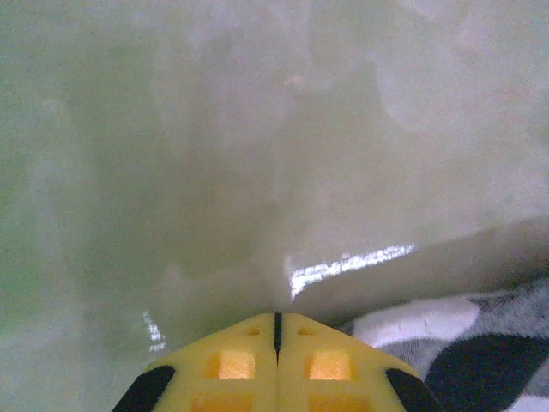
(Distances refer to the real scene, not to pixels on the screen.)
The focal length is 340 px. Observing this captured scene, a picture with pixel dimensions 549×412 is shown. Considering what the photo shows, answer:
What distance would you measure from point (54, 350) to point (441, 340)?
10.5 cm

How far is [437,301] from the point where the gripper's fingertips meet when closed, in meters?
0.048

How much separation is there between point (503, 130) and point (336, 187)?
5.2 cm

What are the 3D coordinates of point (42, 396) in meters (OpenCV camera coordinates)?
(-0.058, 0.048, 0.083)

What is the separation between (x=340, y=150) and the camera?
0.269 feet

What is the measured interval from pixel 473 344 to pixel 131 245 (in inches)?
4.07

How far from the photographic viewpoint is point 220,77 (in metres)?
0.069

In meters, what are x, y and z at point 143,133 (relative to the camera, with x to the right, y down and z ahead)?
(-0.027, -0.015, 0.068)

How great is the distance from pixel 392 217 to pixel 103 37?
0.080m

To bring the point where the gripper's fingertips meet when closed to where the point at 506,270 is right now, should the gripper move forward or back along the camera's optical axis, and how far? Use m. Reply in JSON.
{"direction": "forward", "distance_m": 0.021}

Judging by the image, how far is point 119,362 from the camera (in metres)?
0.086

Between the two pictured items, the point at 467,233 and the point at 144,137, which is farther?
the point at 467,233

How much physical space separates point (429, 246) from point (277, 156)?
5.7 cm

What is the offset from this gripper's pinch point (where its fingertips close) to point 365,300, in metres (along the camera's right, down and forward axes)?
(0.027, -0.001, 0.007)

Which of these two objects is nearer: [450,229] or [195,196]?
[195,196]

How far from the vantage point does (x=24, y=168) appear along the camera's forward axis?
6.5 centimetres

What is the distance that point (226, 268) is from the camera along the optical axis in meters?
0.085

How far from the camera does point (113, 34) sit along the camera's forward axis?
61mm

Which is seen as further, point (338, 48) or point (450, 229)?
point (450, 229)

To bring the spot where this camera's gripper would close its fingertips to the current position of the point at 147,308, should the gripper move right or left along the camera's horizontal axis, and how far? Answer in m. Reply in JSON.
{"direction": "left", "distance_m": 0.032}

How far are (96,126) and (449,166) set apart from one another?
8.8cm

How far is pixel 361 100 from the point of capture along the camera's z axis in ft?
0.259

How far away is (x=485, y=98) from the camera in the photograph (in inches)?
3.48

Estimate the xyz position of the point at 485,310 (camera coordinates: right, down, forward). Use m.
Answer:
(0.063, 0.031, 0.099)

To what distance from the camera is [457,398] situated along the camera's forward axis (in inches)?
4.49

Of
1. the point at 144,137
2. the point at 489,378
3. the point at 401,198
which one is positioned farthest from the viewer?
the point at 489,378

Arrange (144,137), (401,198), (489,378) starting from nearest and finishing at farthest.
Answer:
(144,137), (401,198), (489,378)
